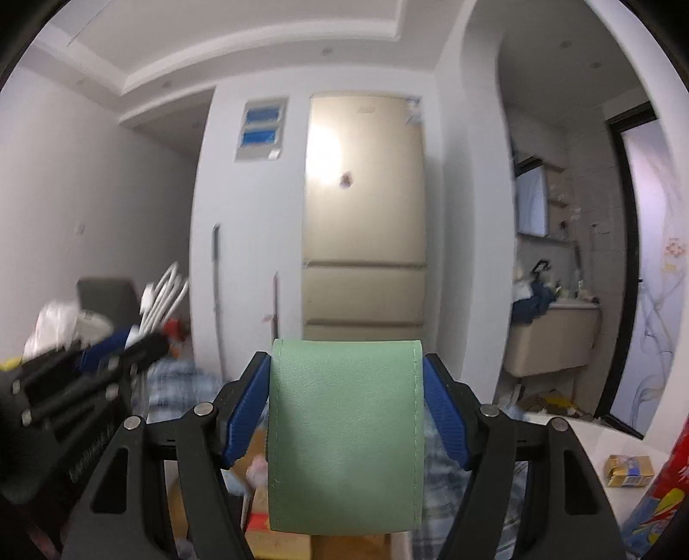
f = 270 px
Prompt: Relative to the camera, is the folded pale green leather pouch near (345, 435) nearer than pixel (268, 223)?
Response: yes

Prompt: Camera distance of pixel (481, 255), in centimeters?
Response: 112.4 cm

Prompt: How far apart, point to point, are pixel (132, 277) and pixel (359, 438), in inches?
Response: 123.3 in

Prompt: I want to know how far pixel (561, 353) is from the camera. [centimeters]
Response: 112.7 cm

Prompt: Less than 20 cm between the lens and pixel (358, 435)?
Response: yes

